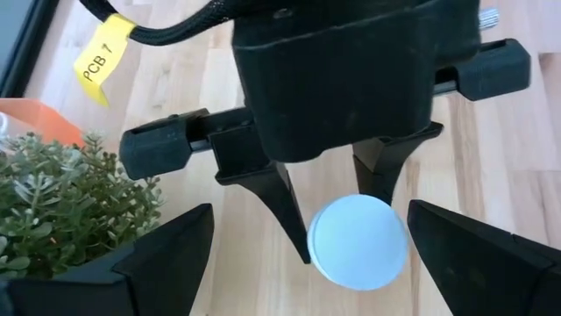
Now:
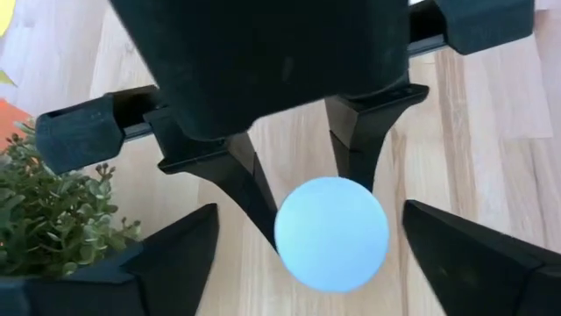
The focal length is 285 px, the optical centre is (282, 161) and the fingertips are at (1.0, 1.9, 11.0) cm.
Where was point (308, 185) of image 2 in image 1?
[340, 201]
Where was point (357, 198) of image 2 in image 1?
[379, 213]
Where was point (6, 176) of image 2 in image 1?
[77, 181]
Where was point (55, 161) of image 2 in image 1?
[135, 169]
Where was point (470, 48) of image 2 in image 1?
[477, 96]
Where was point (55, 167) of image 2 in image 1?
[134, 174]
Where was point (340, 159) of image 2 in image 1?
[362, 180]
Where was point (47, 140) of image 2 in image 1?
[132, 152]
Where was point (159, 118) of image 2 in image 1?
[219, 139]
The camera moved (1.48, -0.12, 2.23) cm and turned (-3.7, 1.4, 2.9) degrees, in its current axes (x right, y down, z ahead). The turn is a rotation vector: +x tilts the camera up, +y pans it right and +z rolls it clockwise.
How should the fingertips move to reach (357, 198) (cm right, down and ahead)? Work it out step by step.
Match in image 1: (379, 213)
Lens distortion: small, but there's too little parallax to triangulate reliably
Depth by eye ≈ 9.1 cm
Right of the camera = (x − centre x) × depth ÷ focal length = (357 − 282) × 9.1 ÷ 285 = 2.4 cm
Down from the camera = (y − centre y) × depth ÷ focal length = (198 − 161) × 9.1 ÷ 285 = 1.2 cm
From the fingertips = (right, down, depth) − fingertips = (2.4, 1.2, 9.1) − (1.0, 1.9, 11.0) = (1.4, -0.7, -1.9) cm
Between the fingers? maybe
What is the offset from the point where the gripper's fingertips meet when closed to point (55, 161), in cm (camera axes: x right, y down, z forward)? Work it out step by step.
Match in image 1: (135, 169)
Lens distortion: small
Without the rotation = (135, 169) rotated by (3.7, -1.4, -2.9) degrees = (126, 158)
Shift in x = 126 − 55 = 71 px
Pixels from centre = 126 − 282 = -156 px
Depth = (focal length × move right − pixels from centre × move ahead) ÷ shift = (285 × 1.48 − (-156) × 2.23) ÷ 71 = (421.8 − (-347.88)) ÷ 71 = 769.68 ÷ 71 = 10.8 cm
Right of the camera = (x − centre x) × depth ÷ focal length = (55 − 282) × 10.8 ÷ 285 = -8.6 cm
Down from the camera = (y − centre y) × depth ÷ focal length = (161 − 161) × 10.8 ÷ 285 = 0.0 cm
From the fingertips = (right, down, depth) − fingertips = (-8.6, 0.0, 10.8) − (1.0, 1.9, 11.0) = (-9.6, -1.9, -0.2) cm
Between the fingers? no
